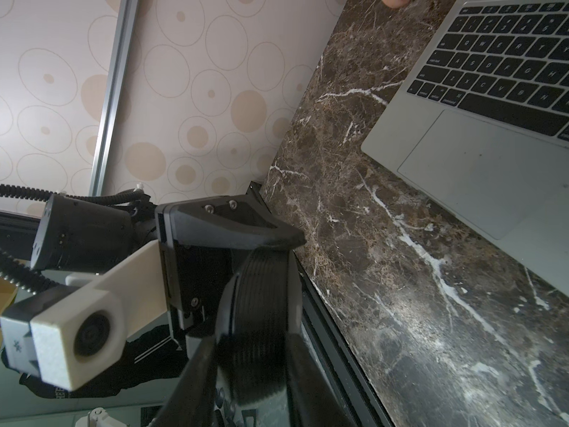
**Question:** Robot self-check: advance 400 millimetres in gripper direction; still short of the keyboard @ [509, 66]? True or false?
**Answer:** False.

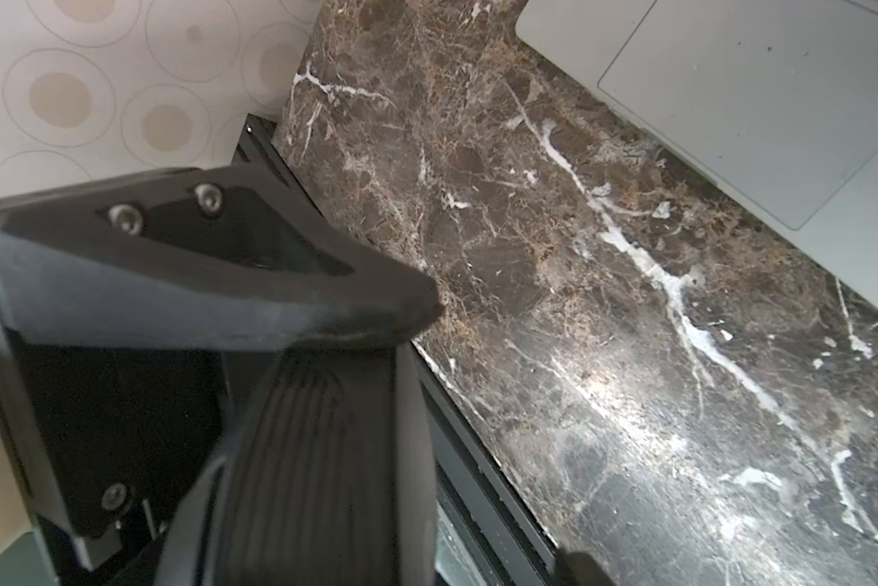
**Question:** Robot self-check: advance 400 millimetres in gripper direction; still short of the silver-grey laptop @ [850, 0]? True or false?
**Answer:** False.

